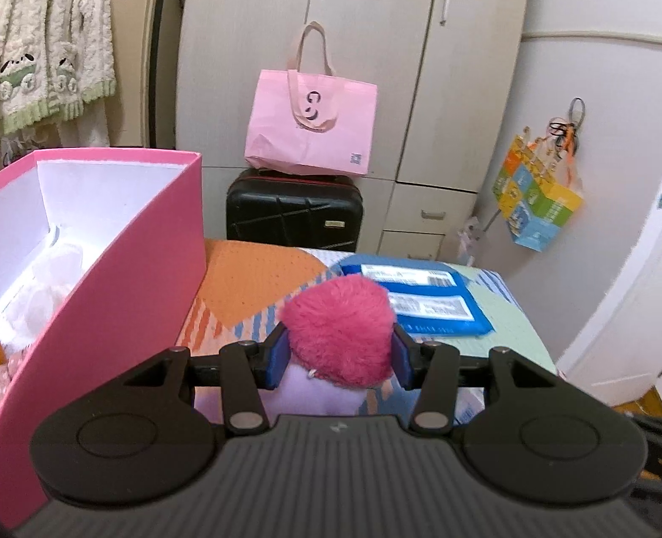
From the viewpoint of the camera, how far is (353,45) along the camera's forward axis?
2.340 feet

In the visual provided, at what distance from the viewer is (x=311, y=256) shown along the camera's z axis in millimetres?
323

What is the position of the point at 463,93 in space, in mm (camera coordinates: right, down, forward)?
(421, -554, 826)

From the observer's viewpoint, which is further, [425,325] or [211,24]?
[211,24]

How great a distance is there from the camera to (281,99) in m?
0.713

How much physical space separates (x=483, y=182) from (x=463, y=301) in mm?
958

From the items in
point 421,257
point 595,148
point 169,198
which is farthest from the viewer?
point 421,257

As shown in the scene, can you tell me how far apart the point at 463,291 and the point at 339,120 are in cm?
61.7

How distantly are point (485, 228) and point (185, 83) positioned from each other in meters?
1.102

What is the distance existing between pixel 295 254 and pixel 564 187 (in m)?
0.646

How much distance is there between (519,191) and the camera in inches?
27.61

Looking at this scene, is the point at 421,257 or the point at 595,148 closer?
the point at 595,148

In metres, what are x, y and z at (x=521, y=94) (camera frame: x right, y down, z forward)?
(0.639, -0.578, 0.793)

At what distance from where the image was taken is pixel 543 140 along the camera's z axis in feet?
2.111

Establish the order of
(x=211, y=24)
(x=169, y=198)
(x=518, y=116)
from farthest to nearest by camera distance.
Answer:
1. (x=518, y=116)
2. (x=211, y=24)
3. (x=169, y=198)

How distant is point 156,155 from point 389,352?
216 mm

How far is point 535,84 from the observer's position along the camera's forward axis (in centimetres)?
71.8

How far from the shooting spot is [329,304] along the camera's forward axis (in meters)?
0.143

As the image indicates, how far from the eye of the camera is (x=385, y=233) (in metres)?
1.122

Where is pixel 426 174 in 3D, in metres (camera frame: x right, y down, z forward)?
(0.320, -0.316, 0.992)

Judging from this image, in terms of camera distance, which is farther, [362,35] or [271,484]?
[362,35]

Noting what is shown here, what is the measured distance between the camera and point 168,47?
79.3cm

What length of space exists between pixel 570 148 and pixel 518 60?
47.9 centimetres
